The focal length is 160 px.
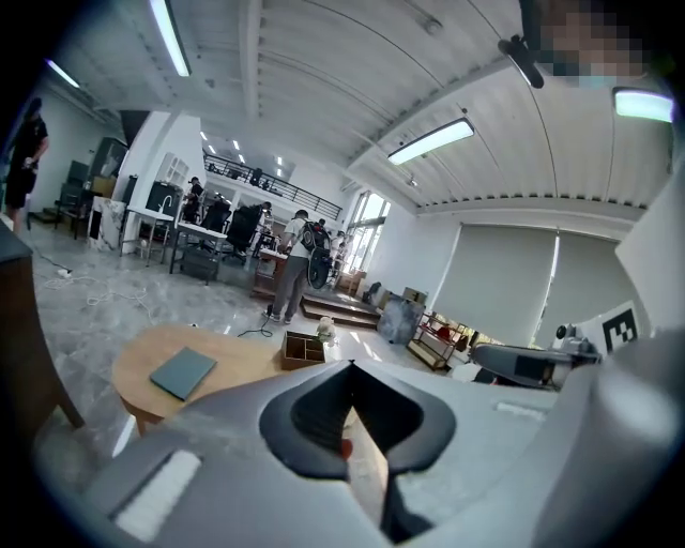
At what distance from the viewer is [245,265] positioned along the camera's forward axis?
2.812 metres

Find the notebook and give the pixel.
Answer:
[182,371]

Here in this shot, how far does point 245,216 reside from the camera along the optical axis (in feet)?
9.602

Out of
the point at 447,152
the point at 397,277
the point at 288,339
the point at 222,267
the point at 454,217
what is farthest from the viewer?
the point at 397,277

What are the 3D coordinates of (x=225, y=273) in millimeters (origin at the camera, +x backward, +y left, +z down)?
(-2323, 2078, -60)

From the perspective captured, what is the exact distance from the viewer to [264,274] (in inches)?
99.21

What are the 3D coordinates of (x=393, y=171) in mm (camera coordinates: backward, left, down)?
(-2508, -791, -1874)

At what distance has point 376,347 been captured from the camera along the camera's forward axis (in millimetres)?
2207

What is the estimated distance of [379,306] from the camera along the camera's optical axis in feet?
12.083

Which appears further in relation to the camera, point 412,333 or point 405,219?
point 405,219

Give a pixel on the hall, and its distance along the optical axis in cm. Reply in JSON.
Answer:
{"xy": [294, 268], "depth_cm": 176.1}

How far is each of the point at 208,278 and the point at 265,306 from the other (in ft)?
3.463

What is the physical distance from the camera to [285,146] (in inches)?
84.27

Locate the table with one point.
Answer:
[134, 369]

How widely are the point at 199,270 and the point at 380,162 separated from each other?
11.384ft

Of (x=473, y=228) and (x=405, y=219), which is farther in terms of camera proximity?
(x=405, y=219)

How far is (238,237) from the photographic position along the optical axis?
9.461ft

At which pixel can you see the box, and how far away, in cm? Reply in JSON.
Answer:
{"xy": [304, 348], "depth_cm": 71.5}

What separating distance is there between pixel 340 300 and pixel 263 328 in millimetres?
1829

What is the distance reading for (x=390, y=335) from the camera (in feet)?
8.477

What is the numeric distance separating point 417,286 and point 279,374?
9.721 ft
